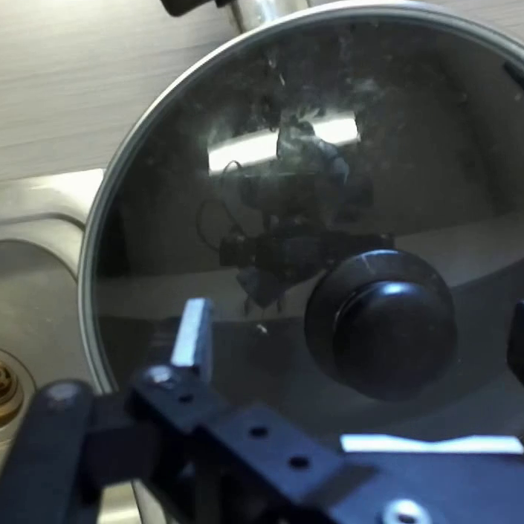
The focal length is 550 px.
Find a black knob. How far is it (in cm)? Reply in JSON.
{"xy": [378, 317], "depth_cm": 19.1}
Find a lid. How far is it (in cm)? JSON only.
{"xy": [372, 131], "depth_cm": 21.8}
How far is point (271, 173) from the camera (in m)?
0.220
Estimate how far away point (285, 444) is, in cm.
8.8
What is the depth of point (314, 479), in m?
0.081
